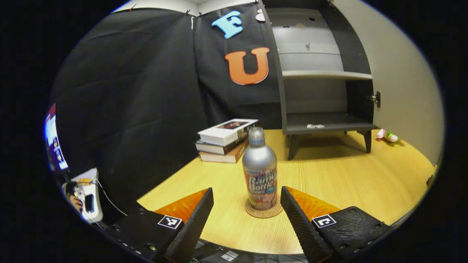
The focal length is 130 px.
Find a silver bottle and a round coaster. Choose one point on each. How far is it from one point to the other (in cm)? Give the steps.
Silver bottle: at (259, 172), depth ≈ 21.3 cm
Round coaster: at (265, 213), depth ≈ 24.3 cm
Gap across the image ≈ 12.8 cm
Depth gap = 24.3 - 21.3 = 3.0 cm
Total distance = √(gap across the image² + depth gap²) = √(12.8² + 3.0²) = 13.1 cm
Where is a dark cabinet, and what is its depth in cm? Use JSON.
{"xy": [322, 63], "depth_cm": 52.9}
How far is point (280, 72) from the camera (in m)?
0.351
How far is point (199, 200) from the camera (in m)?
0.110
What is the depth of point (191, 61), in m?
0.765
